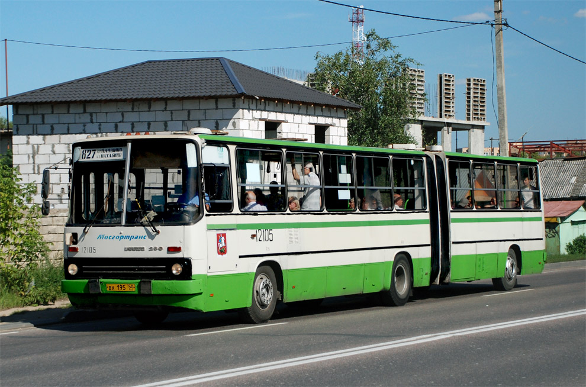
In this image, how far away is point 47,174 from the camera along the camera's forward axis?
38.1 ft

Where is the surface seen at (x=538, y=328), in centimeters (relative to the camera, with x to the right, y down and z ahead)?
(362, 198, 1161)

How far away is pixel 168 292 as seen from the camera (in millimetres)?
10906

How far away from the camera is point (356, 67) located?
39500mm

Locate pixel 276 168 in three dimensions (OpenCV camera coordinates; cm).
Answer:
(-26, -40, 1284)

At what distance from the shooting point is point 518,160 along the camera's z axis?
1945 cm

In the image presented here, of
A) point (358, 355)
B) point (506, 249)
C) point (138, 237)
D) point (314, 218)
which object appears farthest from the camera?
point (506, 249)

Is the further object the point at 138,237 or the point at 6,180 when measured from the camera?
the point at 6,180

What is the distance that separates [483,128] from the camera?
244 feet

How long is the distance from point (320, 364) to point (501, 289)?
1123 cm

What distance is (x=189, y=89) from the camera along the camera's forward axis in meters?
23.8

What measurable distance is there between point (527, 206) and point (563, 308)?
567 centimetres

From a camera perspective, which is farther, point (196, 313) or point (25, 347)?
point (196, 313)

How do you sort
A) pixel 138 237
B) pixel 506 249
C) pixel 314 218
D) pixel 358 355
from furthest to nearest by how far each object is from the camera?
pixel 506 249 > pixel 314 218 > pixel 138 237 > pixel 358 355

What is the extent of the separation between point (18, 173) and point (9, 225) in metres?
1.02

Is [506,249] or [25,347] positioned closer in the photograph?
[25,347]

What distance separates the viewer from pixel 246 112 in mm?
23203

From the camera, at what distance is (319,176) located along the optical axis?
44.8ft

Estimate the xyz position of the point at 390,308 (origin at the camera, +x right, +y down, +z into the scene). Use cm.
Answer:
(185, 218, 1503)

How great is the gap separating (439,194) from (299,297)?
4966mm

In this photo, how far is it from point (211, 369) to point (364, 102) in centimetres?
3272

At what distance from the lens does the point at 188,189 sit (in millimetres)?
11188

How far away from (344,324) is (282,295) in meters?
1.22
